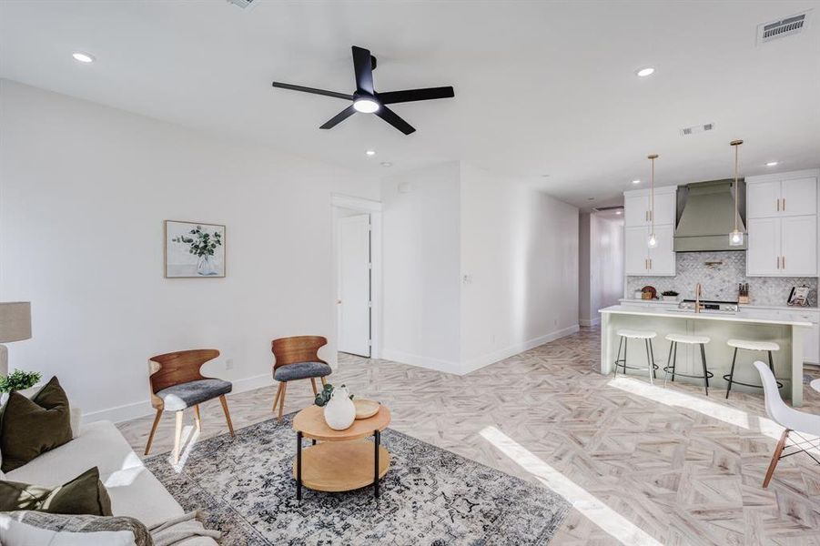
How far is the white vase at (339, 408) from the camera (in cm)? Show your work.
Edge pixels: (341, 385), (340, 430)
Real span ≈ 28.0 cm
Span in pixels = √((341 - 340)² + (430 - 385)²) = 45 px
Focal length ≈ 380 px
Distance from the camera = focal length · real span / span in pixels = 380 · 28.0 / 45 = 236.4 cm
